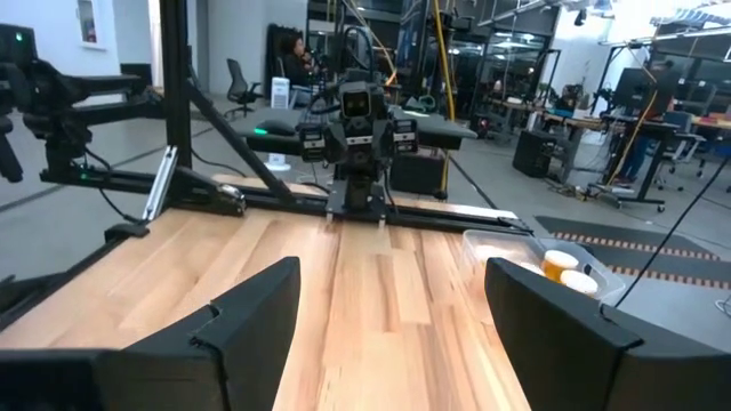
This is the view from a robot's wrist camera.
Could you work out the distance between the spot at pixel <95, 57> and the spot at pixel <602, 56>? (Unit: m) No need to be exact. Measured point to point, the spot at pixel <95, 57> and the spot at pixel <602, 56> are 6.76 m apart.
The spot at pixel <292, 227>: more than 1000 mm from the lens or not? No.
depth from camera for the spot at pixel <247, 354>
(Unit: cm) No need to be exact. From the viewpoint of this photo, the spot at pixel <247, 354> is 7 cm away.
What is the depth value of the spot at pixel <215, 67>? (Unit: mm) Seen from the camera, the spot at pixel <215, 67> lies at a depth of 5446 mm.
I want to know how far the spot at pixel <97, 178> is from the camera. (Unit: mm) In this image, the depth of the spot at pixel <97, 178> is roughly 749 mm.
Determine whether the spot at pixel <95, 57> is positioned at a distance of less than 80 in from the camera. No.
